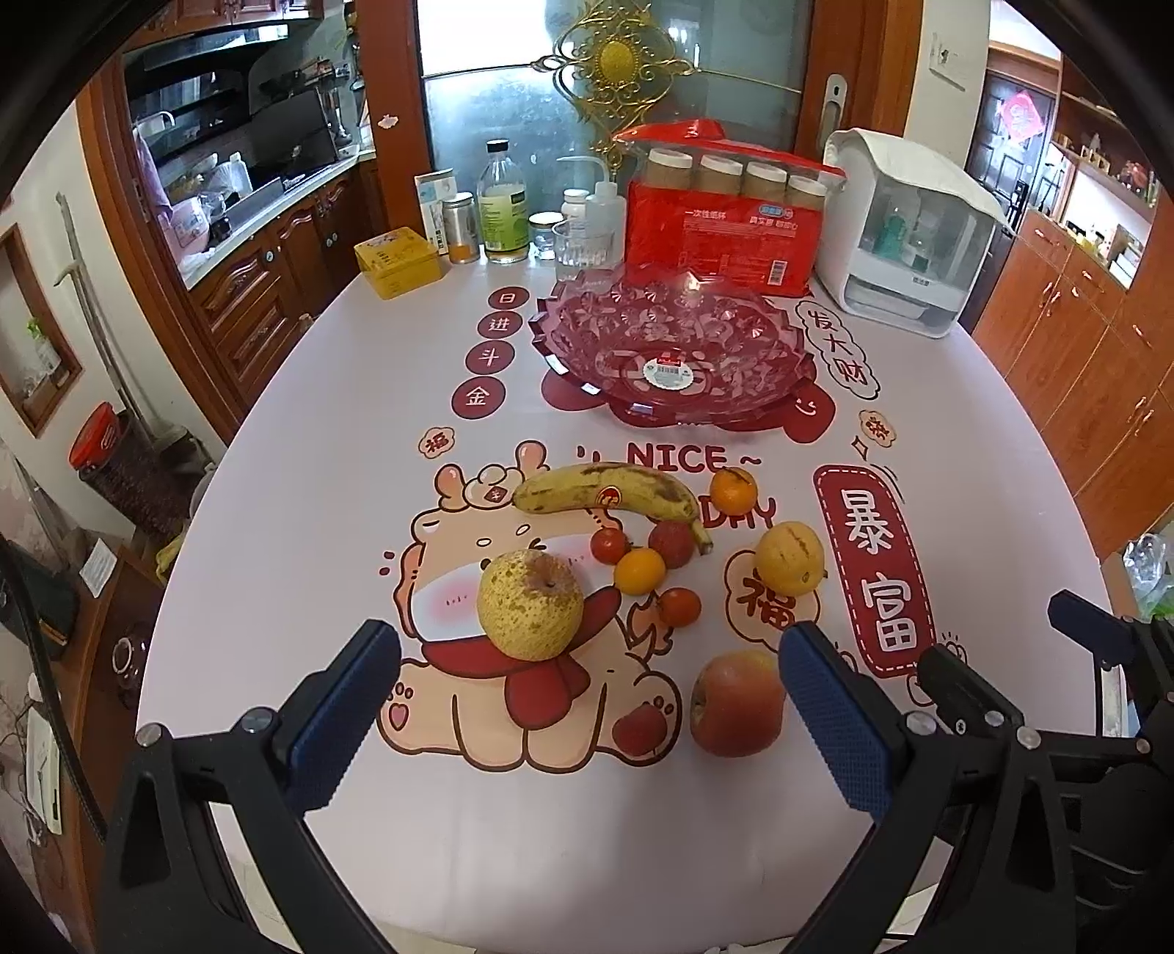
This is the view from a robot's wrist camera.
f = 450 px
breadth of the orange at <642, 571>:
4cm
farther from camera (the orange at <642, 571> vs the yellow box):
the yellow box
